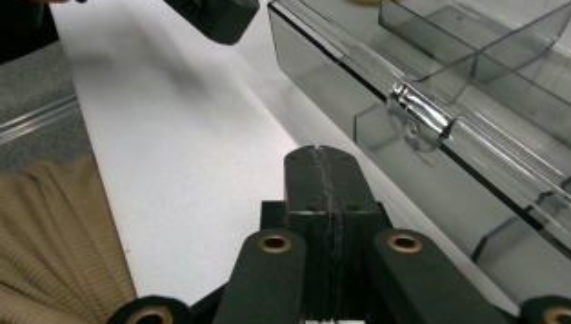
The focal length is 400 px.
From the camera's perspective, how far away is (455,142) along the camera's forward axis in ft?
0.331

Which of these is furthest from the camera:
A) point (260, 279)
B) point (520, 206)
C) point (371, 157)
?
point (371, 157)

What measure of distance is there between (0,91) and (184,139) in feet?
4.637

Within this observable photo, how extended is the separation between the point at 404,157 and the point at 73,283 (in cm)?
20.9

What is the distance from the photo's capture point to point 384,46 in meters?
0.204

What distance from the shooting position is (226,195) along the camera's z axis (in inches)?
6.22

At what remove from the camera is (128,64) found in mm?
227

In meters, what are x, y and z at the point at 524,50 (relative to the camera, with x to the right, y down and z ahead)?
(0.111, -0.052, 0.182)

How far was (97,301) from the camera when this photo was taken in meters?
0.229

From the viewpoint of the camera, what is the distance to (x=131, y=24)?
0.840ft

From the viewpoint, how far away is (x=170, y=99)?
20.2 centimetres

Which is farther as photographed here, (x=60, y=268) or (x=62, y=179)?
(x=62, y=179)

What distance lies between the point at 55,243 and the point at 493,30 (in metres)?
0.280

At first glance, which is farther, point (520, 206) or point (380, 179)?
point (380, 179)

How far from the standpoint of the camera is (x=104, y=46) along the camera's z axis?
242 millimetres

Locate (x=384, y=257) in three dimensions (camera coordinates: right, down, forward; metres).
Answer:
(0.015, 0.015, 0.062)

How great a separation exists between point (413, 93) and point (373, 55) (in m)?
0.021

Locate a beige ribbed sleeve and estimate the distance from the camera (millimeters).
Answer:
(15, 253), 236 millimeters

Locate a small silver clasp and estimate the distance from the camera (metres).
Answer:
[419,117], 0.104 metres
